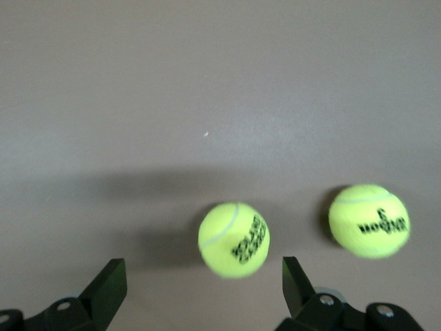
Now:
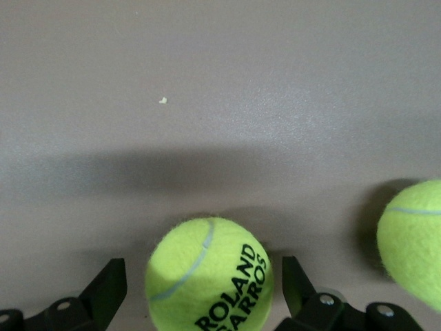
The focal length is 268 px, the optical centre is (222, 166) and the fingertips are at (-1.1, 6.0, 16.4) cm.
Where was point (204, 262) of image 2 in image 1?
[234, 223]
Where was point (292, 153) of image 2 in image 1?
[282, 168]
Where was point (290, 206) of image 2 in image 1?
[280, 200]
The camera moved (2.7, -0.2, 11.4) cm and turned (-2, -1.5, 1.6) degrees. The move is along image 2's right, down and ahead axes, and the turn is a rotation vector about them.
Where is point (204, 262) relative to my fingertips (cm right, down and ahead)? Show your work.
In image 1: (234, 223)
Lens distortion: small
Corrected for the turn = (234, 223) rotated by (2, 1.5, -1.6) degrees = (242, 213)
Parallax in y = 213 - 262 = -49 px
Pixels from centre = 213 - 166 = 47 px
Depth = (focal length × move down - pixels from centre × move ahead) / parallax = (268 × (-0.2) - 47 × 11.4) / (-49) = (-53.6 - 535.8) / (-49) = -589.4 / (-49) = 12.0 cm
Right of the camera = (x - centre x) × depth / focal length = (204 - 222) × 12.0 / 268 = -0.8 cm
Down from the camera = (y - centre y) × depth / focal length = (262 - 166) × 12.0 / 268 = 4.3 cm
From the fingertips = (right, down, depth) - fingertips = (-0.8, 4.3, 12.0) - (-1.1, 6.0, 16.4) = (0.3, -1.7, -4.4) cm
If I closed now, would that point be between the fingertips? no
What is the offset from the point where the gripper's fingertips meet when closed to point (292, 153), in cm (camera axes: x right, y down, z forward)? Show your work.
In image 1: (282, 168)
Lens distortion: small
Corrected for the turn = (282, 168) rotated by (2, 1.5, -1.6) degrees = (289, 157)
Parallax in y = 157 - 153 = 4 px, too small to triangulate
Estimated depth ≈ 16.8 cm
Right of the camera = (x - centre x) × depth / focal length = (292 - 222) × 16.8 / 268 = 4.4 cm
Down from the camera = (y - centre y) × depth / focal length = (153 - 166) × 16.8 / 268 = -0.8 cm
From the fingertips = (right, down, depth) - fingertips = (4.4, -0.8, 16.8) - (-1.1, 6.0, 16.4) = (5.5, -6.8, 0.4) cm
If I closed now, would that point be between the fingertips? no
